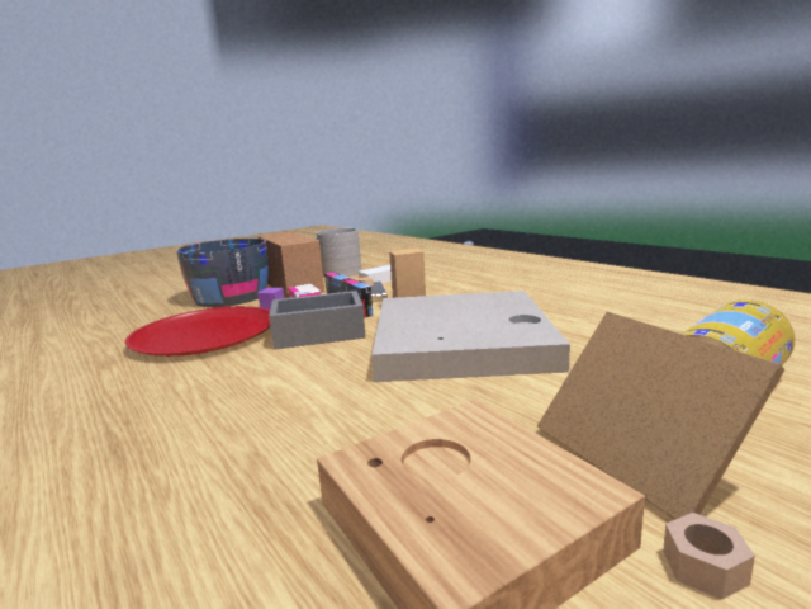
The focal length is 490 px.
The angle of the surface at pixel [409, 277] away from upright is 0 degrees.
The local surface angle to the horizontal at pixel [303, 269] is 90 degrees.
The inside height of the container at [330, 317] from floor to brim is 33 mm.
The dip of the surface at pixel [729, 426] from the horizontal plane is 50 degrees.
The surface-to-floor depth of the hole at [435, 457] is 6 mm.
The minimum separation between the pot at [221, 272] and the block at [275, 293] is 35 mm.
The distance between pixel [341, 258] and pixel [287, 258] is 148 mm.
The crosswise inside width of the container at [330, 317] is 58 mm.
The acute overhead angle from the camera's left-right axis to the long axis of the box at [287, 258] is 61 degrees.
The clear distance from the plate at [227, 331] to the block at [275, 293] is 22 mm.
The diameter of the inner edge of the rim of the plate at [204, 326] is 170 mm.
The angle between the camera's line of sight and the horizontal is 16 degrees.
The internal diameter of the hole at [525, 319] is 34 mm.
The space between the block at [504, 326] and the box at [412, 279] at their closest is 18 mm.
